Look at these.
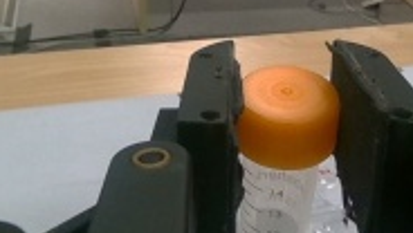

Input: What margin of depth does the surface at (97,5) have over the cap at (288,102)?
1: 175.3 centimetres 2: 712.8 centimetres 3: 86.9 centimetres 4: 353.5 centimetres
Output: 1
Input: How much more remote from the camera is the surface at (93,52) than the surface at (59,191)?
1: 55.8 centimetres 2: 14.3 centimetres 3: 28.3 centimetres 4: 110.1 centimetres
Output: 2
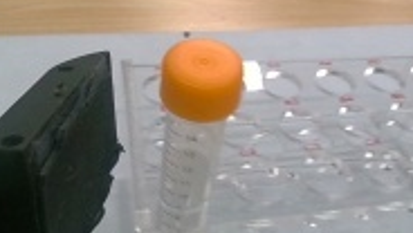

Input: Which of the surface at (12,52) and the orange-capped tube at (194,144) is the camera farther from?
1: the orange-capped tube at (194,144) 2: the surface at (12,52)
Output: 2
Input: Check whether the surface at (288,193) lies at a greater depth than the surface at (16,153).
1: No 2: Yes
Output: 2
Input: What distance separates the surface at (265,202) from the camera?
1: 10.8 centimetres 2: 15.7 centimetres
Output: 2
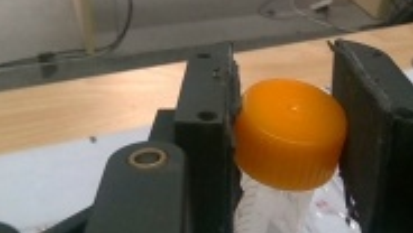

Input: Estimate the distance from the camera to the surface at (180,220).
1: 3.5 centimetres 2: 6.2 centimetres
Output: 2
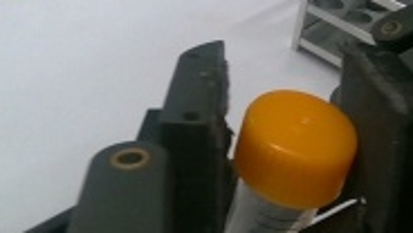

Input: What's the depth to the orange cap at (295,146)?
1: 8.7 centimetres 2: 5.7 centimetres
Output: 1
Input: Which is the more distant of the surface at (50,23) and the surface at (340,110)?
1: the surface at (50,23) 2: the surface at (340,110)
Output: 1
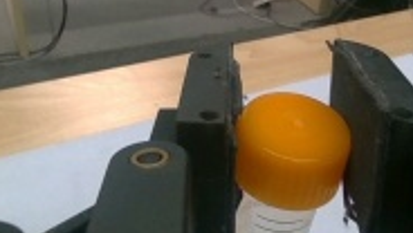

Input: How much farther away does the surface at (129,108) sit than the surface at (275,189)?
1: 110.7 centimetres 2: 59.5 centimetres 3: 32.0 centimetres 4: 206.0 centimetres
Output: 3
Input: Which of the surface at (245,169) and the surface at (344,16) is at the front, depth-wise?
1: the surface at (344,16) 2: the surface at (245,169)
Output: 2
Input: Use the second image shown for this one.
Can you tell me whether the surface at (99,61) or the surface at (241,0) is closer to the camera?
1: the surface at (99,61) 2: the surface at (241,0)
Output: 1
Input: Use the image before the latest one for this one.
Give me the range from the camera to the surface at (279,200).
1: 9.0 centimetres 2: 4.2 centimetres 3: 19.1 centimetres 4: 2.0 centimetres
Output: 1
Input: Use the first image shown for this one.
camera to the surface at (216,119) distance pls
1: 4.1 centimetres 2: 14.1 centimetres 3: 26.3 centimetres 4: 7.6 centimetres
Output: 4
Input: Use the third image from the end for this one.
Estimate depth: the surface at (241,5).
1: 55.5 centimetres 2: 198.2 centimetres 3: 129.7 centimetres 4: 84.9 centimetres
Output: 2
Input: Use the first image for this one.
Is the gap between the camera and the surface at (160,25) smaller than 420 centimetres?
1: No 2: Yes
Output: 2
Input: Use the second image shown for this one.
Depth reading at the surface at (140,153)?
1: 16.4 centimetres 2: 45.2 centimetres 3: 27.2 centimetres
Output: 1
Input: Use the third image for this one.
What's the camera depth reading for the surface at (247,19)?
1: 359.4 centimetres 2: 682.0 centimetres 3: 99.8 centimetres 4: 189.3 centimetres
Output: 4
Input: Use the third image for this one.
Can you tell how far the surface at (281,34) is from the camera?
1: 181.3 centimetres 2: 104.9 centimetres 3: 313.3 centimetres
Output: 1
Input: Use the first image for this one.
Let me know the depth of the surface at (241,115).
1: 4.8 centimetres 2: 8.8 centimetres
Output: 2
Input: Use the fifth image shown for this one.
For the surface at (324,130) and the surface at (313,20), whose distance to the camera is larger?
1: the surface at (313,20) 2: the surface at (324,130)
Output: 1
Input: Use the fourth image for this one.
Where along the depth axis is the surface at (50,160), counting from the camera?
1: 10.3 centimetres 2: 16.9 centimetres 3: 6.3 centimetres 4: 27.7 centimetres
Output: 4
